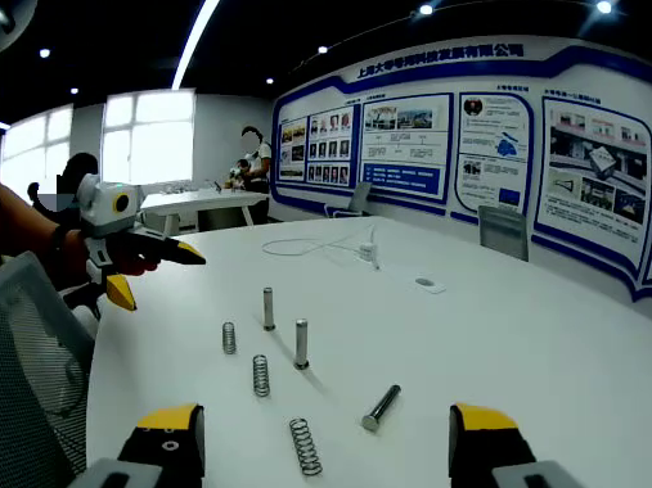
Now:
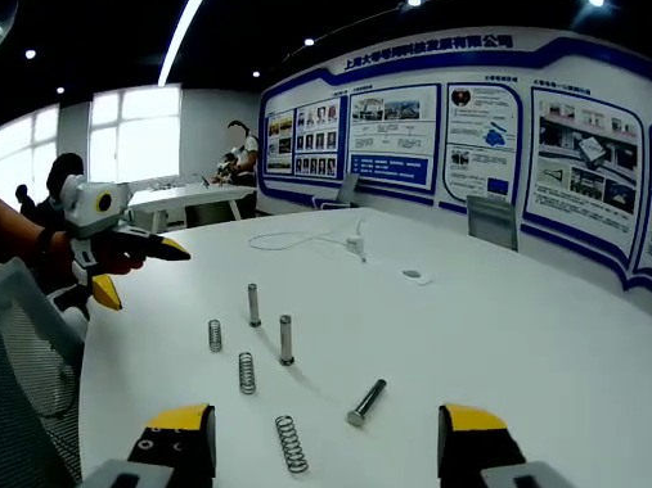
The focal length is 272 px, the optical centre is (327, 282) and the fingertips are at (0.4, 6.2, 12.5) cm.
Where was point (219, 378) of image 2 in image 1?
[231, 380]
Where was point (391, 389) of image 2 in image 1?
[405, 395]
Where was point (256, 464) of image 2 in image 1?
[267, 466]
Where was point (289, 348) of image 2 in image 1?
[305, 352]
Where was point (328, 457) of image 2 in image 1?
[341, 460]
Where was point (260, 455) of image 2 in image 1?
[272, 457]
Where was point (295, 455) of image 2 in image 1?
[309, 458]
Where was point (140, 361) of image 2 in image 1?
[152, 361]
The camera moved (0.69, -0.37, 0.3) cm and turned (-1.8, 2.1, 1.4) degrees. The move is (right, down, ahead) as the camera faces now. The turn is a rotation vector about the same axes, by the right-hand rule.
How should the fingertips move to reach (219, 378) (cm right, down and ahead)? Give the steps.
Same point in image 1: (231, 380)
Lens distortion: too large to triangulate
Depth by eye ≈ 25.5 cm
Right of the camera ≈ -11.3 cm
Down from the camera ≈ 10.0 cm
Offset = (right, down, depth) - fingertips = (-11.3, 10.0, 25.5) - (0.4, 6.2, 12.5) = (-11.7, 3.8, 13.0) cm
Between the fingers? no
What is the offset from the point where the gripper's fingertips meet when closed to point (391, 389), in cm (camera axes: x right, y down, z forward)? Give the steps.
Same point in image 1: (405, 395)
Lens distortion: small
Corrected for the turn = (405, 395) rotated by (1.8, -2.1, -1.4) degrees = (396, 382)
Disparity in y = 382 - 389 = -7 px, too small to triangulate
Depth by eye ≈ 25.6 cm
Right of the camera ≈ 6.5 cm
Down from the camera ≈ 10.9 cm
Offset = (right, down, depth) - fingertips = (6.5, 10.9, 25.6) - (0.4, 6.2, 12.5) = (6.1, 4.7, 13.1) cm
Between the fingers? no
